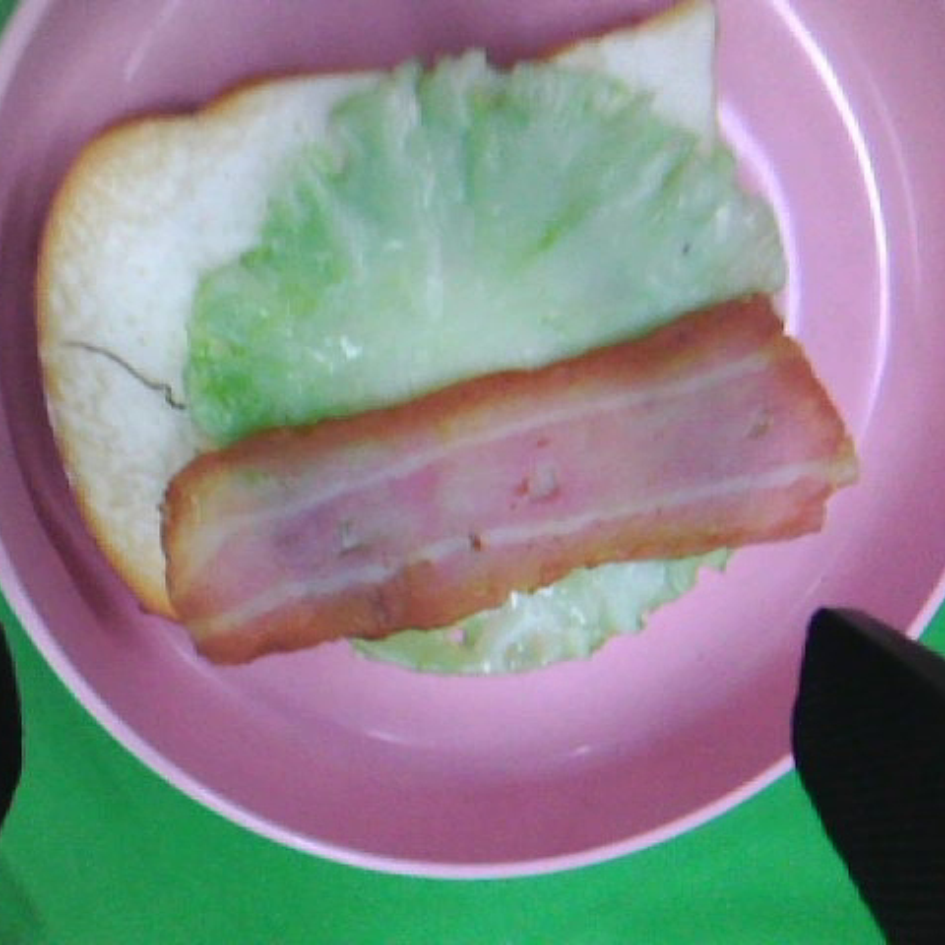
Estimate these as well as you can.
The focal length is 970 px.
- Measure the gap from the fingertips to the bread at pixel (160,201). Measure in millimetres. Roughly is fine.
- About 101 millimeters
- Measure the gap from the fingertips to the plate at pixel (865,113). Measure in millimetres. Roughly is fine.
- About 156 millimeters
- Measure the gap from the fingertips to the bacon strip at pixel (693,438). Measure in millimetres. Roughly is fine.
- About 98 millimeters
